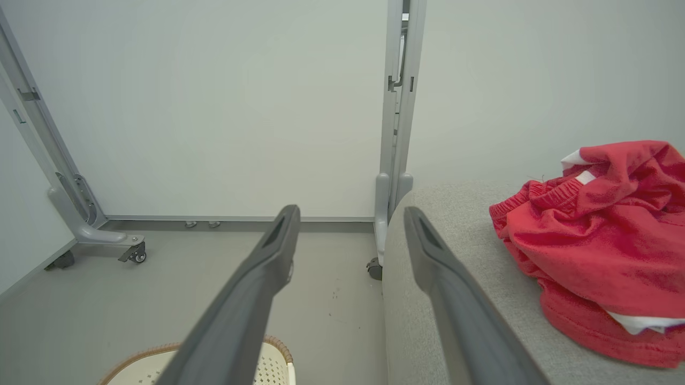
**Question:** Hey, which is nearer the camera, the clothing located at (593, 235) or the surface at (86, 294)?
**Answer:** The clothing located at (593, 235).

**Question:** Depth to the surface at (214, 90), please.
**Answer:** 679 mm.

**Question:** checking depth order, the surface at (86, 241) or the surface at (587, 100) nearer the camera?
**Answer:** The surface at (587, 100).

